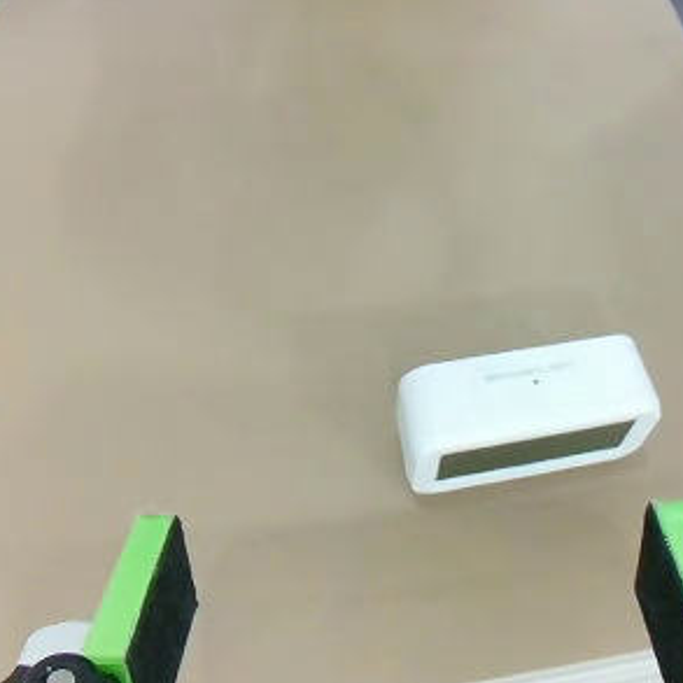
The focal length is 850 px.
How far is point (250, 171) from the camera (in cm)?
58.5
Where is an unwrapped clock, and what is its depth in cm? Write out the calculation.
Pixel: (532, 413)
Endpoints: (398, 435), (653, 389)
Span in pixels = √((653 - 398)² + (435 - 389)²) = 259 px
Real span ≈ 13.6 cm
Distance = focal length · real span / span in pixels = 850 · 13.6 / 259 = 44.6 cm
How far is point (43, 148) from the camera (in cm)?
59.1
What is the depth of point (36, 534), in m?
0.444
